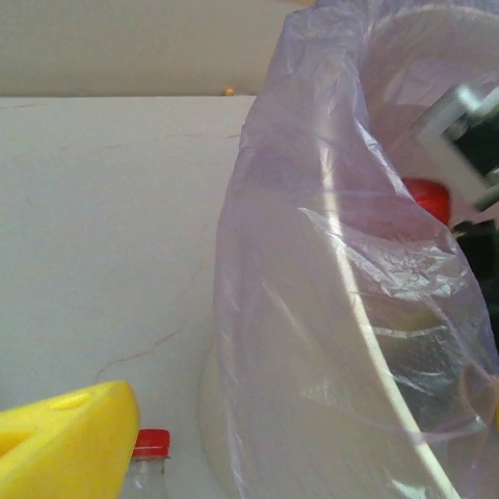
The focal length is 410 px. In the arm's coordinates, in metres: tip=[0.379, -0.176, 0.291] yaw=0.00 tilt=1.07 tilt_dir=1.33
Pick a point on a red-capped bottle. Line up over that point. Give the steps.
Red-capped bottle: pixel (150, 458)
Where the gripper would land: (316, 401)
Gap right in the picture ~ -0.021 m
Gap up in the picture ~ 0.009 m, after correcting for the viewing angle (in raw pixels, the point is below the landing spot)
Picture right, in the arm's axes = (cos(yaw), sin(yaw)) = (cos(0.00), sin(0.00)) = (1.000, 0.000)
Picture up, in the arm's axes = (-sin(yaw), cos(yaw)) = (0.000, 1.000)
Move = gap right * picture right + gap up * picture up = -0.021 * (1.000, 0.000) + 0.009 * (0.000, 1.000) = (-0.021, 0.009) m
Goal = tip + move = (0.379, -0.176) + (-0.021, 0.009) = (0.358, -0.167) m
Distance to move = sqrt((-0.021)**2 + 0.009**2) = 0.023 m
Lined up to begin with (within 0.02 m)? 0.023 >= 0.02, so no
